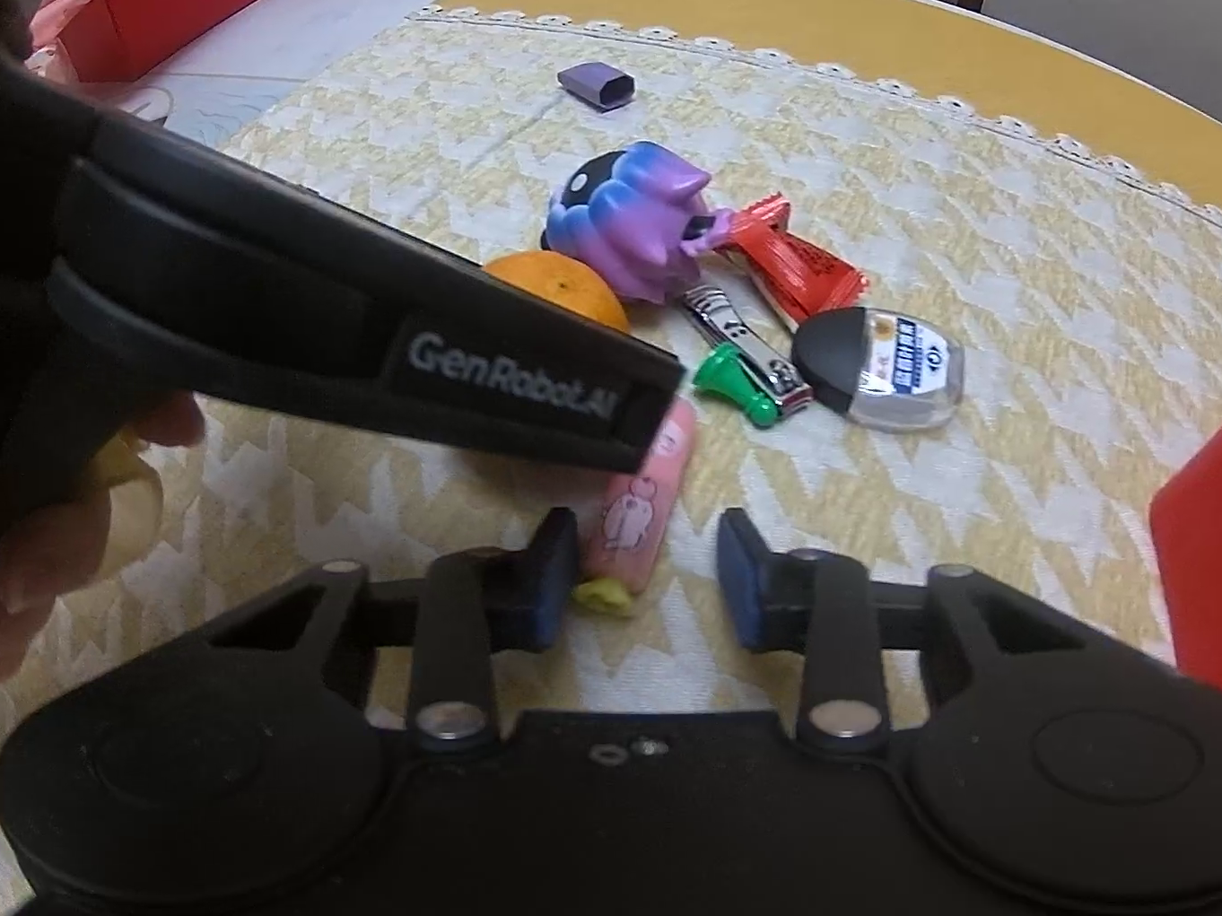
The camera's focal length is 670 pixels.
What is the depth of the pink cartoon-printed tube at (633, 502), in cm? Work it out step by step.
Physical size ≈ 1.6 cm
Endpoints: (605, 492), (668, 515)
Apparent size = √((668 - 605)² + (515 - 492)²) = 67 px
Distance = focal length × physical size / apparent size = 670 × 1.6 / 67 = 16.0 cm
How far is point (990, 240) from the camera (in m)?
0.246
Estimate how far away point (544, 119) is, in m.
0.297
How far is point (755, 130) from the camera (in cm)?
29.0
